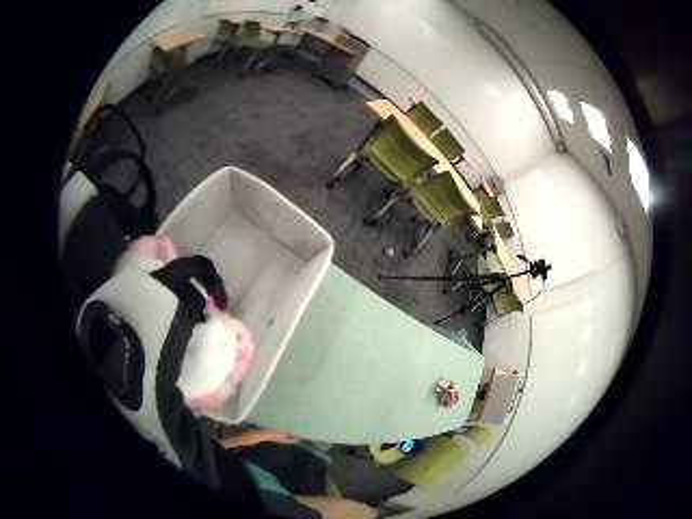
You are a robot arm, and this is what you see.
### Range to the spot at pixel <437, 388>? Answer in m. Roughly is fine. Digits only.
0.41

